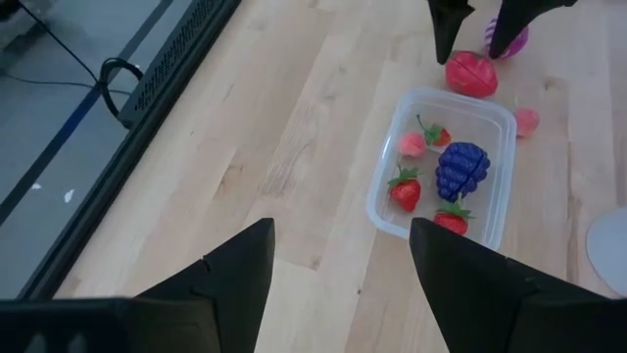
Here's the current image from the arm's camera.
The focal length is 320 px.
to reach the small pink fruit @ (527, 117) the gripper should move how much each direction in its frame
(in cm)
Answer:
23.2 centimeters to the right; 0.0 centimeters up; 26.9 centimeters forward.
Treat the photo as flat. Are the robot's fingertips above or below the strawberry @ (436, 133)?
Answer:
Below.
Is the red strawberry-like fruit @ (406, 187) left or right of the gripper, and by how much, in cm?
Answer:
8.2 centimeters to the right.
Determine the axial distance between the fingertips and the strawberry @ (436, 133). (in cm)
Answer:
26.6 centimeters.
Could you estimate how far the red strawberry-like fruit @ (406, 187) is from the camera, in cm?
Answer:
32.8 centimeters.
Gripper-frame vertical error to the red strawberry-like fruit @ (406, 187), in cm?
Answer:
6.4 centimeters down.
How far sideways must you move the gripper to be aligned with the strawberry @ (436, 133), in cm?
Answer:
12.8 centimeters to the right.
